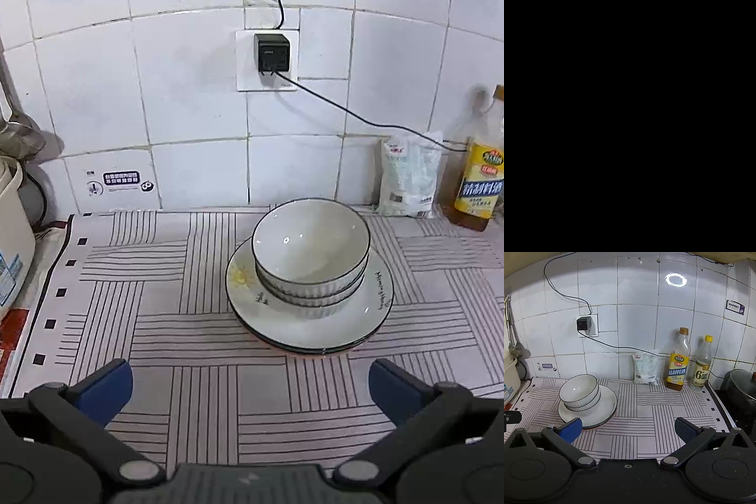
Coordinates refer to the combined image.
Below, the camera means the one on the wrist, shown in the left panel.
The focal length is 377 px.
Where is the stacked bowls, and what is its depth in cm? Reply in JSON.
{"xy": [311, 259], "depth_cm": 41.5}
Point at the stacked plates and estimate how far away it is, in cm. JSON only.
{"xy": [380, 292], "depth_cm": 43.7}
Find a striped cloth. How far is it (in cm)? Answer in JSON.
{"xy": [162, 287], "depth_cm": 50.0}
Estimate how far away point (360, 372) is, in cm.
40.4
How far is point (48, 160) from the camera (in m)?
0.52
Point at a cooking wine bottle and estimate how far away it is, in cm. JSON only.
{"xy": [483, 166], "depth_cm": 49.0}
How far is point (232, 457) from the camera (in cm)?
35.3
